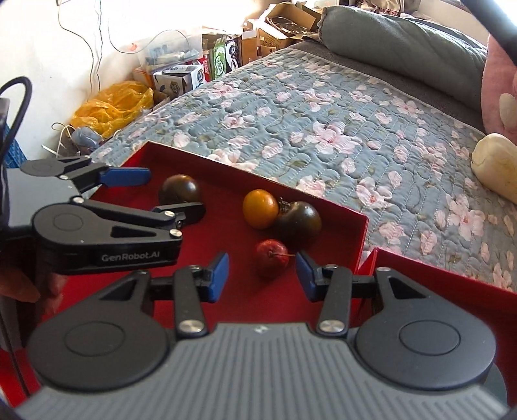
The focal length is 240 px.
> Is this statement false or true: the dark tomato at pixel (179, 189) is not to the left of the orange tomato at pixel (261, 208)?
False
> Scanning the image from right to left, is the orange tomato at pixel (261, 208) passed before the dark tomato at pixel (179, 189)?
Yes
